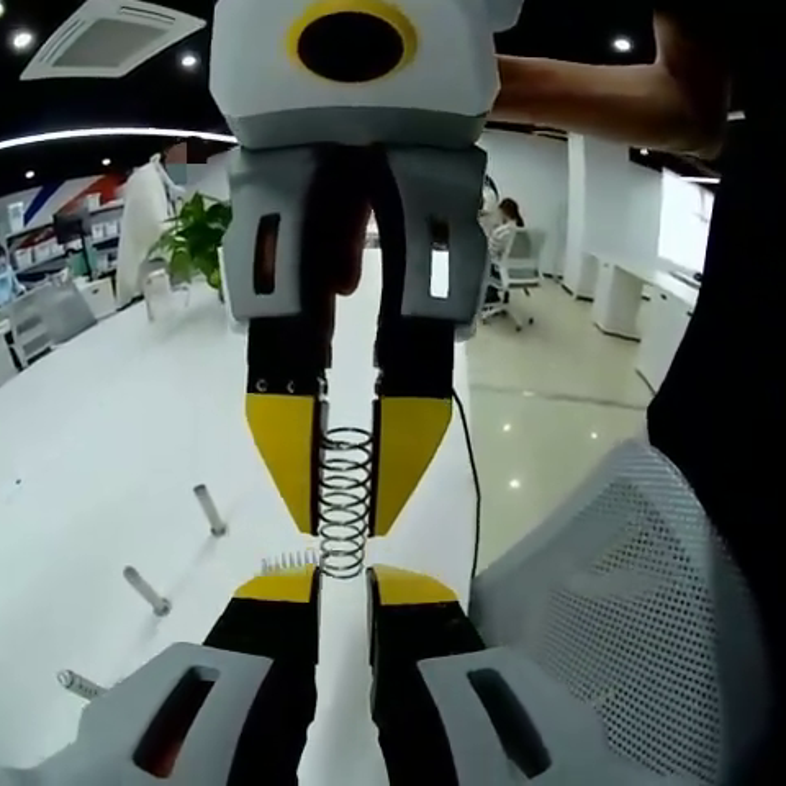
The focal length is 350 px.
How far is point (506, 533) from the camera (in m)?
1.18
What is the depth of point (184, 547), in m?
0.27
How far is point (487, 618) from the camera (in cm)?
21.1
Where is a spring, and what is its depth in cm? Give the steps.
Position in the image: (346, 474)
Edge pixels: (320, 502), (370, 504)
Size in the image = √((370 − 320)² + (504 − 502)²) = 50 px
True size ≈ 1.6 cm
Depth = focal length × true size / size in the image = 350 × 1.6 / 50 = 11.2 cm
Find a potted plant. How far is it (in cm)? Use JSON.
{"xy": [192, 241], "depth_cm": 66.4}
